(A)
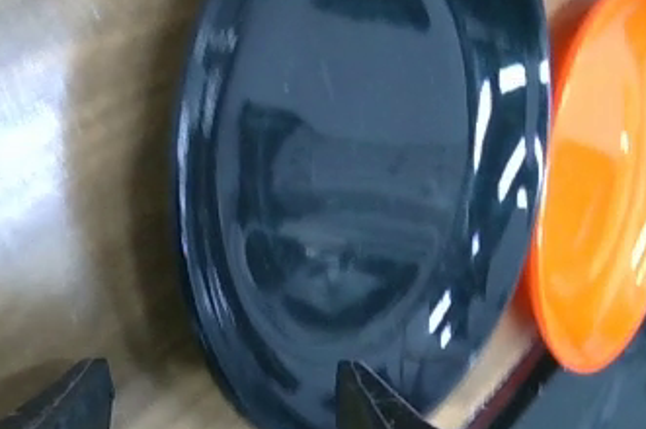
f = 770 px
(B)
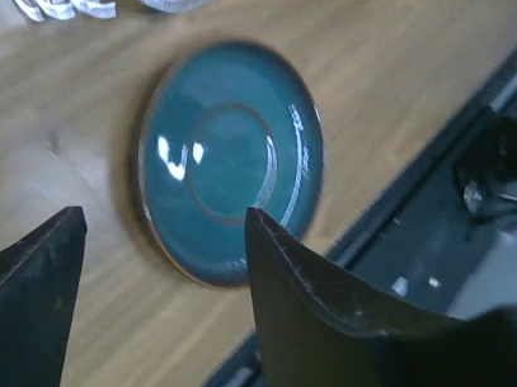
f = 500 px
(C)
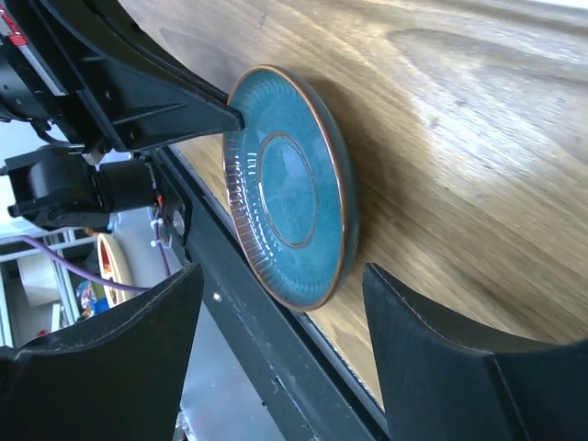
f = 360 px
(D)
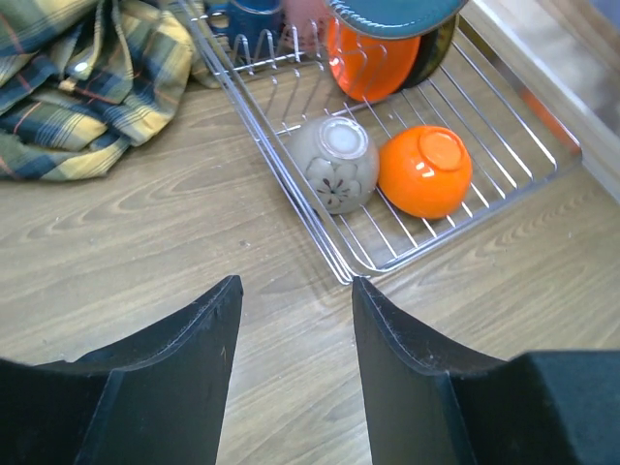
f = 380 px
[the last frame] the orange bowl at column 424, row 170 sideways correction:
5 in to the right
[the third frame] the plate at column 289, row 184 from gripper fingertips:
3 in
